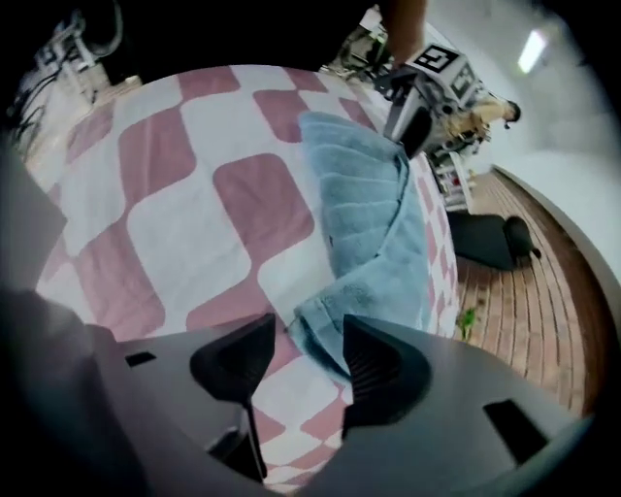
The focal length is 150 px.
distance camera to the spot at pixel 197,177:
84 millimeters
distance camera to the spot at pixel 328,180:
138 millimeters
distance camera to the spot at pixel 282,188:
118 millimeters
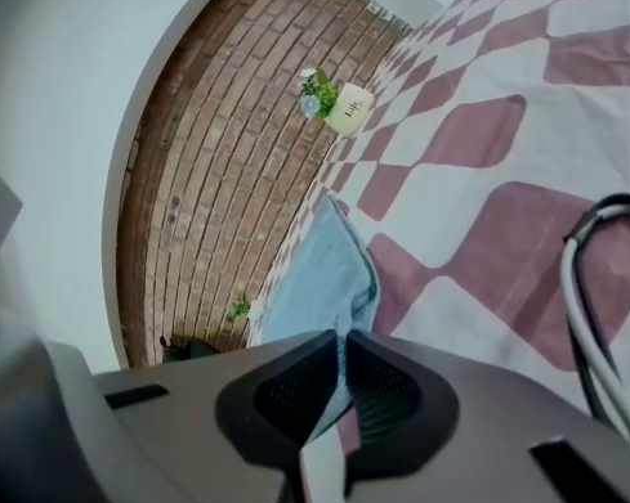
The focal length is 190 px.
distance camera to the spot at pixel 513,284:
58 millimeters
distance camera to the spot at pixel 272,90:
546 millimeters
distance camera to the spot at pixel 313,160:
663 millimeters
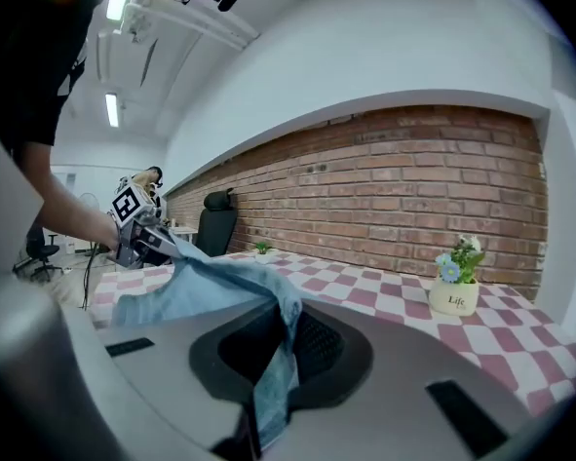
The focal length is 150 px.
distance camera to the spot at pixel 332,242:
664 millimeters
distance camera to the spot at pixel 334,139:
627 millimeters
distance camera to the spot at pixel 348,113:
518 millimeters
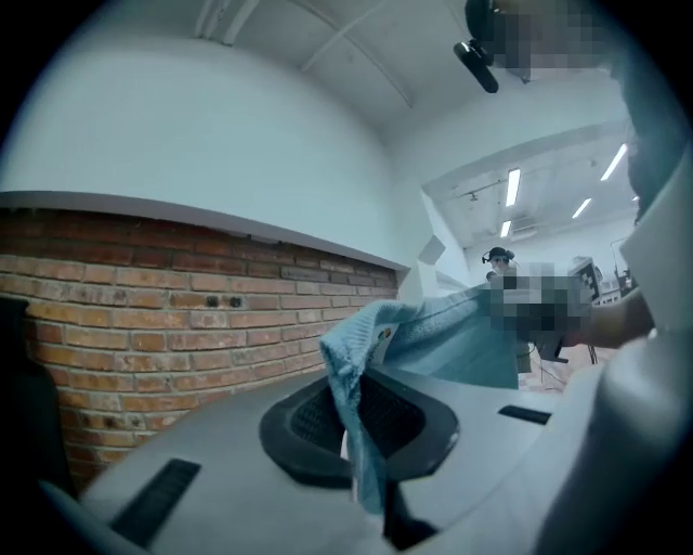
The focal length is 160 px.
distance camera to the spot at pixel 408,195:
1205 millimeters
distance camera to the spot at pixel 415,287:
1157 millimeters
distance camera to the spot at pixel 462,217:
3316 millimeters
